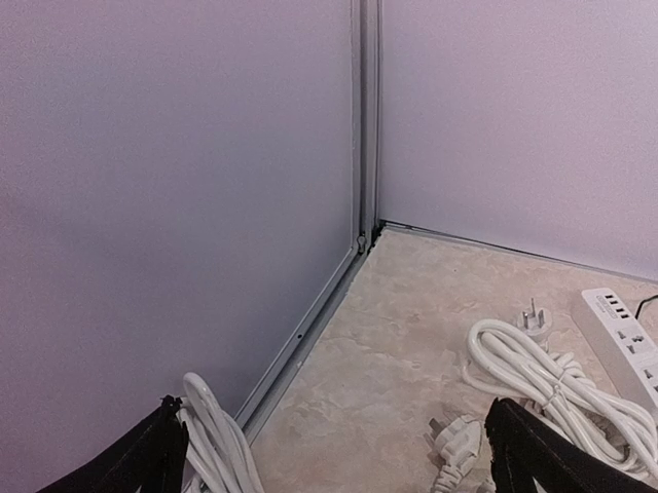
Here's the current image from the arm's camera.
(1) I need the power strip at column 620, row 341 lined up with the gripper without moving the gripper. Should I move it left or right, as it appears in the image?
Solution: left
(2) Taking the white plug at column 458, row 442 as the fixed target, in which direction, right or left, must the power strip at column 620, row 341 travel within the frame?
Solution: left
(3) Assess: does a 30 cm forward motion of the gripper leave the fingertips short of the power strip at column 620, row 341?
Solution: no
(4) Relative to the photo, should the white plug at column 458, row 442 be pushed down or up so it arrives at the power strip at column 620, row 341?
Solution: up
